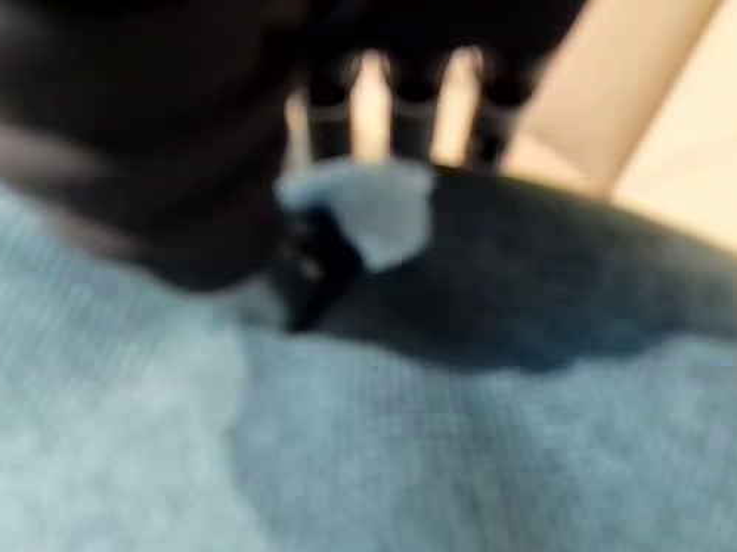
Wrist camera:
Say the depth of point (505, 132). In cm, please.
Maybe 10.5 centimeters.

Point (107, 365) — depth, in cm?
I'd estimate 9.1 centimeters.

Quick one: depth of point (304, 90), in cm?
I'd estimate 9.6 centimeters.

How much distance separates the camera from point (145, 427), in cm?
I'd estimate 8.6 centimeters.

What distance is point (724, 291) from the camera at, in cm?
Close to 9.8 centimeters.

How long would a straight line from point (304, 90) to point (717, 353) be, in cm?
It's about 9.8 centimeters.

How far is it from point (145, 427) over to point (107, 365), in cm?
~1.5 centimeters

